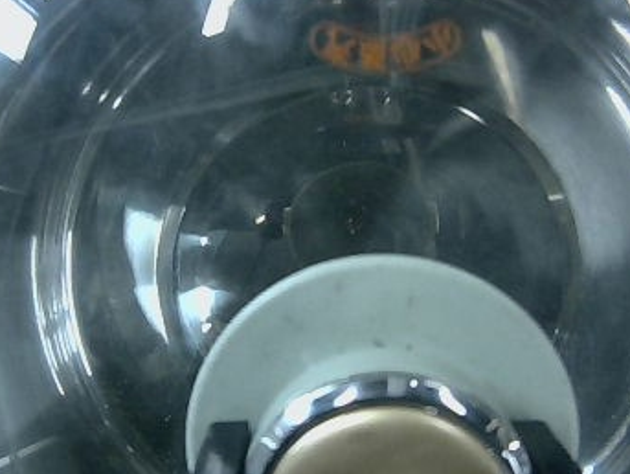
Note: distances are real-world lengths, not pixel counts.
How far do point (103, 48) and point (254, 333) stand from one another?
0.084 metres

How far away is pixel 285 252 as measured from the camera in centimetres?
23.2

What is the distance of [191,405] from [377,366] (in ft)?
0.115

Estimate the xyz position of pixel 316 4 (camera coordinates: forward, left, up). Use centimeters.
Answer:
(20.2, 0.0, 5.4)

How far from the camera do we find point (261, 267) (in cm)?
23.3

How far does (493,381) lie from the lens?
0.149m

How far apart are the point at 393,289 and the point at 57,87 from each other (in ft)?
0.317

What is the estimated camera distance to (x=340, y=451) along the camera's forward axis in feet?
0.415

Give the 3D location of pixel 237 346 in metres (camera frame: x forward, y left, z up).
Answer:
(0.150, 0.013, -0.019)

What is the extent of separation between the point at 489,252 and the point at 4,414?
131mm

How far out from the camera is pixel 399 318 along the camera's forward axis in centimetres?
14.6

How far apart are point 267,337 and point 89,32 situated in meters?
0.086

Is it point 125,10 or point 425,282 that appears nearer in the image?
point 425,282

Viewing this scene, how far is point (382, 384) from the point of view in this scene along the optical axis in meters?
0.130

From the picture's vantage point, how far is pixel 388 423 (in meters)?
0.126

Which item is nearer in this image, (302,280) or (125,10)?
(302,280)

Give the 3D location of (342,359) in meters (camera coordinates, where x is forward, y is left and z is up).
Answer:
(0.144, -0.005, -0.021)

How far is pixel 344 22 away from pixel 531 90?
0.161ft

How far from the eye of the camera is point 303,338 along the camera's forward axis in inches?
5.79

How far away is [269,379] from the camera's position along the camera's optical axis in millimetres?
148
